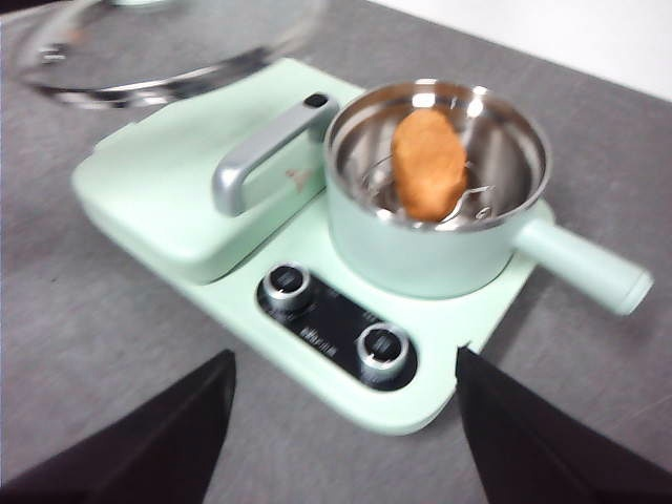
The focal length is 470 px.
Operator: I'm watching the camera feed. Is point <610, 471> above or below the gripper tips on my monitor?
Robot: below
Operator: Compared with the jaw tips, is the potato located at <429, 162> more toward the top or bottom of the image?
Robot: top
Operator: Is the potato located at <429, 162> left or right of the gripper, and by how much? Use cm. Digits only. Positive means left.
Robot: -6.0
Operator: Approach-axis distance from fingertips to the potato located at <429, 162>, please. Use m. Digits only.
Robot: 0.230
